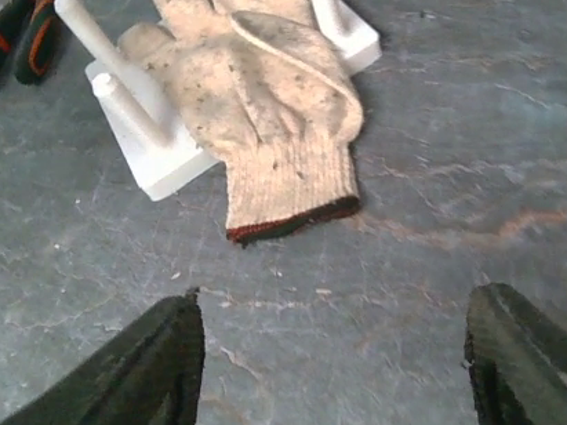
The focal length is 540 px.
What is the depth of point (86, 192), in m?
0.312
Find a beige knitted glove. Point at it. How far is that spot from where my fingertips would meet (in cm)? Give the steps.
Where the fingertips would meet: at (321, 317), depth ≈ 9.6 cm
Beige knitted glove: at (260, 87), depth ≈ 29.3 cm
Ahead = object depth − fingertip depth = 29.3 − 9.6 = 19.7 cm
Right of the fingertips ≈ -3.2 cm
Down from the fingertips ≈ -5.8 cm
Straight-line distance = √(ahead² + right² + down²) = √(19.7² + (-3.2)² + (-5.8)²) = 20.8 cm
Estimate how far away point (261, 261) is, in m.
0.263
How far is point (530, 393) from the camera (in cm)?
7.1
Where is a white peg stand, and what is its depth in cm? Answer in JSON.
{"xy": [159, 148], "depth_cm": 29.3}
